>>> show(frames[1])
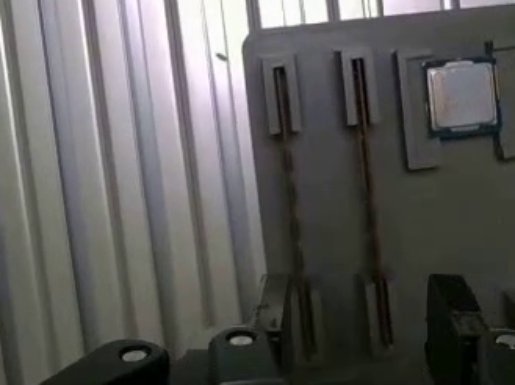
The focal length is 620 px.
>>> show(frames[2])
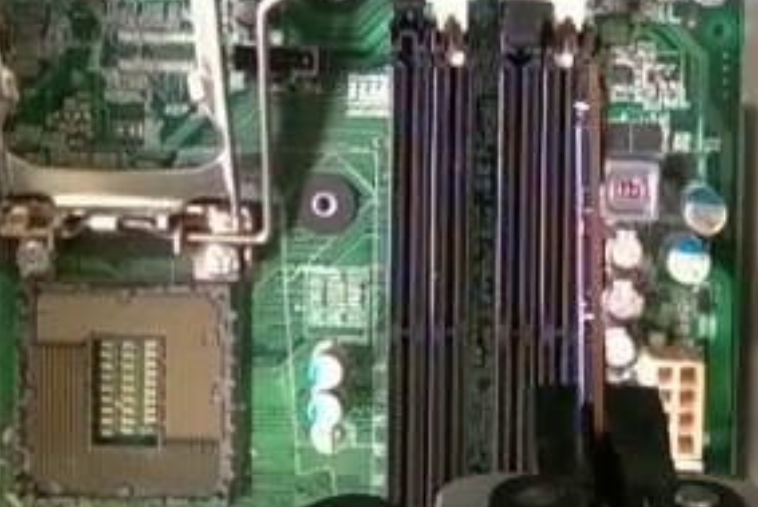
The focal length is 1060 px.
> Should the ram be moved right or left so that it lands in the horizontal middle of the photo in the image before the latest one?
Left.
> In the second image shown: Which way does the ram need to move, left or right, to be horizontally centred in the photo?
Left.
